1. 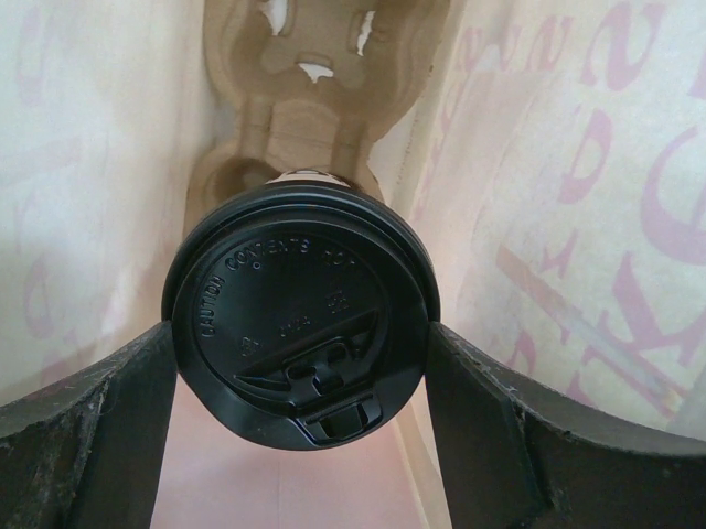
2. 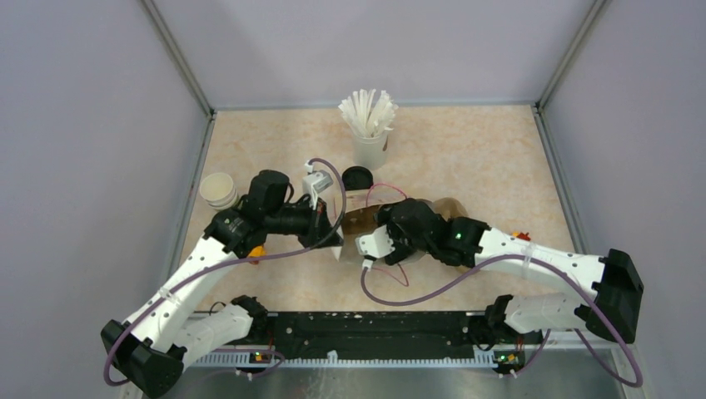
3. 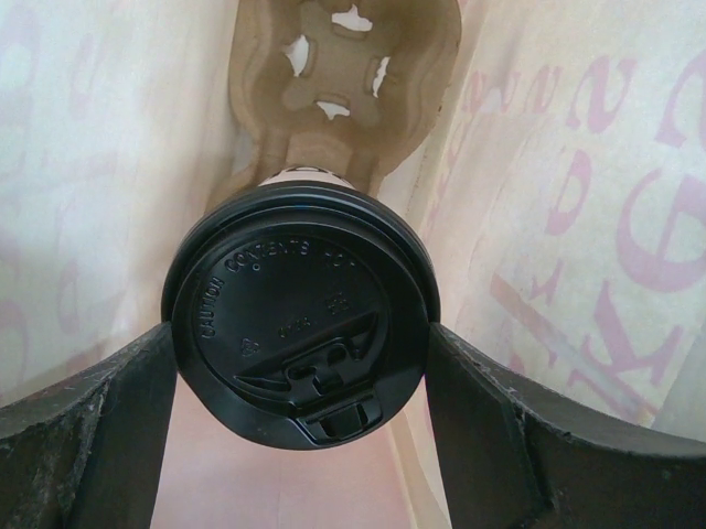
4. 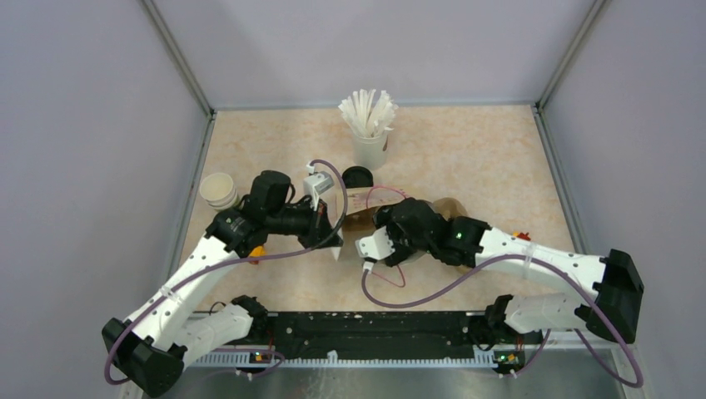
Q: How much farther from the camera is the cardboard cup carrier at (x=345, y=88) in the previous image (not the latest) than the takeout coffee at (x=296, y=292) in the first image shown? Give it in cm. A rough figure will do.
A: 9 cm
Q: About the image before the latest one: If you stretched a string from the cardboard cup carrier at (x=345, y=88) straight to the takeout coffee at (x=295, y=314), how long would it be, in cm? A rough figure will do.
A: 13 cm
